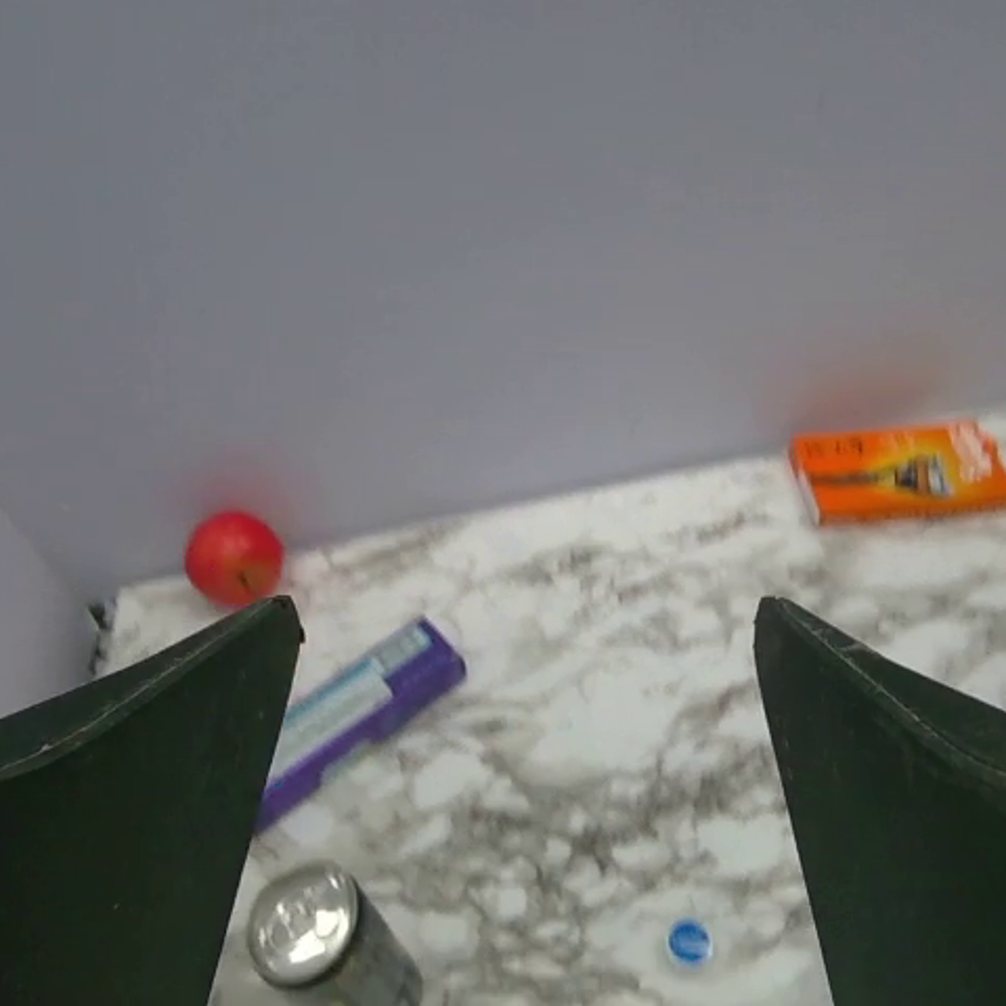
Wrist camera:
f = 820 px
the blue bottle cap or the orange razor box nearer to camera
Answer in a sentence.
The blue bottle cap is nearer.

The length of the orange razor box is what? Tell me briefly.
About 186 mm, I think.

